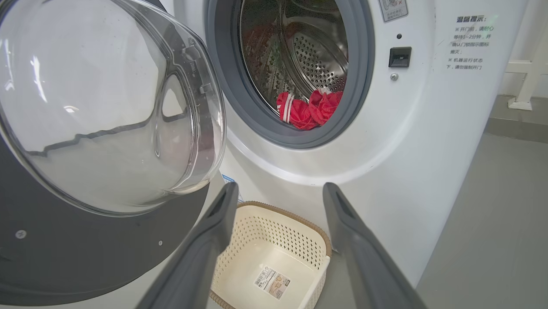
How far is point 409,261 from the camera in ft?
1.23

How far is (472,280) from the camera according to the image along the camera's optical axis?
41.6 cm

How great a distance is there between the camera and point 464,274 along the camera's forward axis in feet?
1.40

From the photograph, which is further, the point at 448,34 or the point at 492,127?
the point at 492,127

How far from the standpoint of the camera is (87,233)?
217 mm

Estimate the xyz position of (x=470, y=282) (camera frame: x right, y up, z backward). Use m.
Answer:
(0.397, -0.259, -0.413)

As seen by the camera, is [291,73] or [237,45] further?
[291,73]

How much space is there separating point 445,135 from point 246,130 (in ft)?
1.22

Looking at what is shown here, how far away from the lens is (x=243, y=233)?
0.58 m

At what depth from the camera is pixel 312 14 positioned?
22.70 inches

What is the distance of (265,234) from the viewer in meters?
0.58

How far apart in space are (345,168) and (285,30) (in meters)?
0.48

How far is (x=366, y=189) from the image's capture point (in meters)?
0.35

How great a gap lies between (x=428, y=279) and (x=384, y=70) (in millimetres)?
445

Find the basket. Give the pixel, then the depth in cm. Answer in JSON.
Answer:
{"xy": [274, 247], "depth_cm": 56.8}

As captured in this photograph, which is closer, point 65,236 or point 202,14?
point 65,236

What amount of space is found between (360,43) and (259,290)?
520 millimetres

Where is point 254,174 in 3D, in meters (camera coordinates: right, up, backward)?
(-0.050, -0.052, -0.556)
